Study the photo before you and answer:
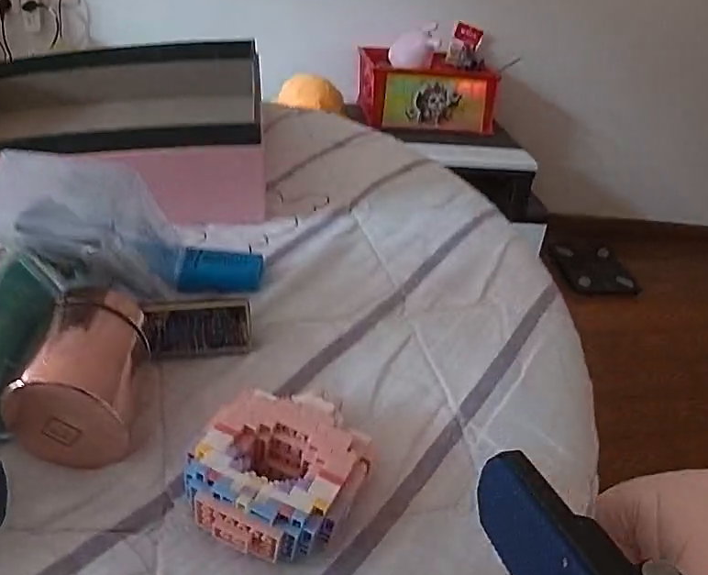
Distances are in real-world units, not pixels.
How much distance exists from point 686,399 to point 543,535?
1.451 meters

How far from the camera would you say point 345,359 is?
22.7 cm

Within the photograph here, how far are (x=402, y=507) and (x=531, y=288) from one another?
14.9cm

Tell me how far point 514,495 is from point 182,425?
12.8 centimetres

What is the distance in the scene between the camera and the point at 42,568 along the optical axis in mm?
135

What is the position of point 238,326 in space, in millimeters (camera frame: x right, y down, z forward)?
(-46, 16, 226)

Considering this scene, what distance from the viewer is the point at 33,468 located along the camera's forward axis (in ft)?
0.540

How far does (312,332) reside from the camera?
0.238 meters

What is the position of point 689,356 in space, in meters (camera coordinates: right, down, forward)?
(0.965, 0.183, 1.393)

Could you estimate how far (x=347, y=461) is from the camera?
0.162 metres

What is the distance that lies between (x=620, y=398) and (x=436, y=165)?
1.083 metres

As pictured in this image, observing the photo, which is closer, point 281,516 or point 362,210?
point 281,516

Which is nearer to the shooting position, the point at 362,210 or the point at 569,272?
the point at 362,210

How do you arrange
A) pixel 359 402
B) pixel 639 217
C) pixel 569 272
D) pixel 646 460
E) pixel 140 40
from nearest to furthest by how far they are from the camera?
pixel 359 402, pixel 646 460, pixel 140 40, pixel 569 272, pixel 639 217

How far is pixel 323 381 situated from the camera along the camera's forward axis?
0.706 ft

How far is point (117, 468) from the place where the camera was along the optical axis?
0.172 m

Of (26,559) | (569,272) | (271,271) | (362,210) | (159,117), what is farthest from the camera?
(569,272)

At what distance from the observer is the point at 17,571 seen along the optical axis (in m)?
0.132

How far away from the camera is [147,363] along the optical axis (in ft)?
0.702

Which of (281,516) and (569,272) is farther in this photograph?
(569,272)

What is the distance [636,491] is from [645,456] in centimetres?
85.1

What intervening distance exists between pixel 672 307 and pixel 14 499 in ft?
5.912

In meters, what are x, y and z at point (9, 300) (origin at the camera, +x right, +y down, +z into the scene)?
(-0.124, 0.004, 0.177)
